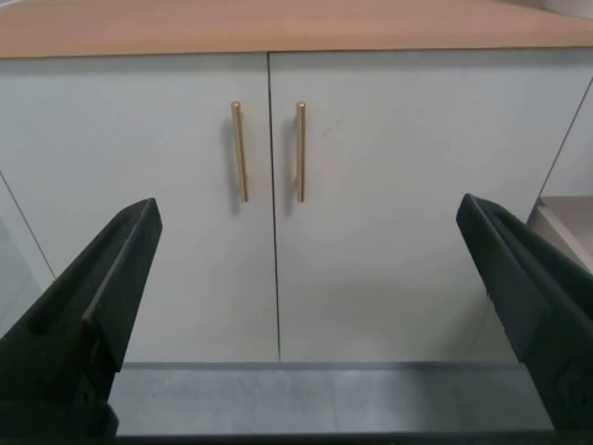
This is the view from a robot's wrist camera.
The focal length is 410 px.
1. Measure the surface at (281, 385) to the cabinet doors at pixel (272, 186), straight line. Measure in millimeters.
547 mm.
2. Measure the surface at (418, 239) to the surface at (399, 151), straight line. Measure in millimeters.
159 mm.
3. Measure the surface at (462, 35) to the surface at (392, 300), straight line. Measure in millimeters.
433 mm.
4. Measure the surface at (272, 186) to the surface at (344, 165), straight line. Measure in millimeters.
99 mm.
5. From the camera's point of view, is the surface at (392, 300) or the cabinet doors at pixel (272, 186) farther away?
The surface at (392, 300).
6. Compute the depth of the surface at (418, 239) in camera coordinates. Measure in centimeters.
62 cm.
